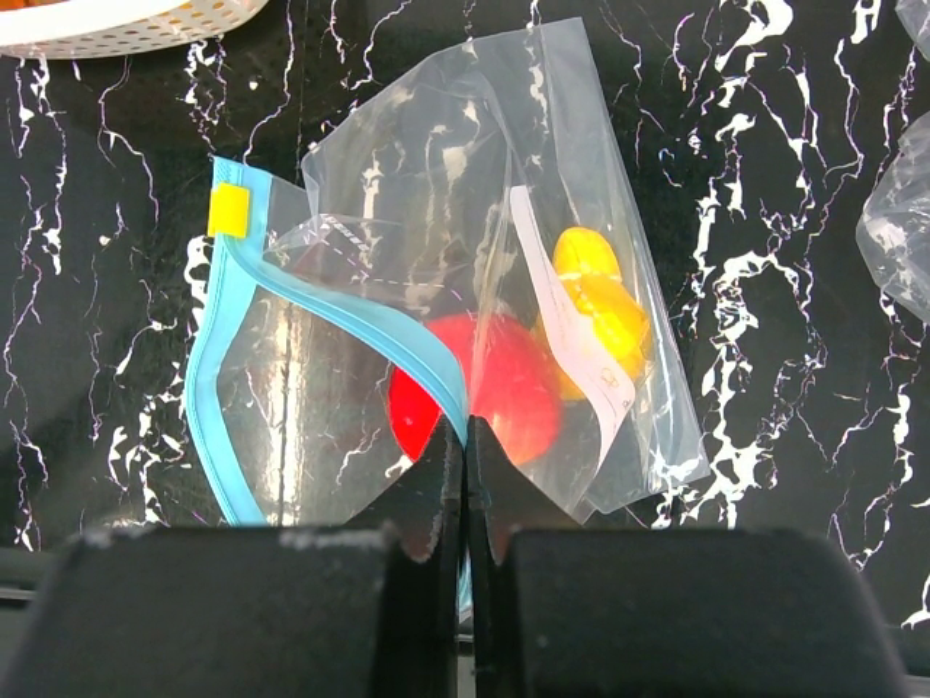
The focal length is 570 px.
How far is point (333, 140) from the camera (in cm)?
31.8
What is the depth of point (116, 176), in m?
0.326
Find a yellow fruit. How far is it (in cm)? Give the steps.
Location: (583, 253)
Edges: (554, 251), (614, 254)
Size in pixels = √((614 - 554)² + (254 - 251)²) = 60 px
Real size ≈ 3.2 cm
Distance from the camera = focal length · real size / size in pixels = 570 · 3.2 / 60 = 30.4 cm
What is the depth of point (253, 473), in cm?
34.3
